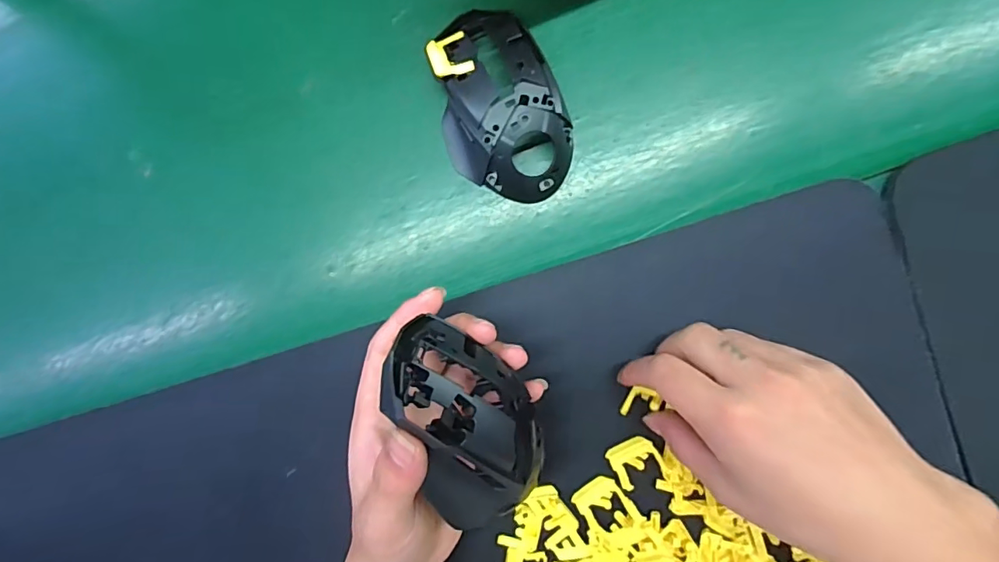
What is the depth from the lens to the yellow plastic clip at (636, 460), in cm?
31.2
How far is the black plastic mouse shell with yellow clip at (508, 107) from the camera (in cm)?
31.3
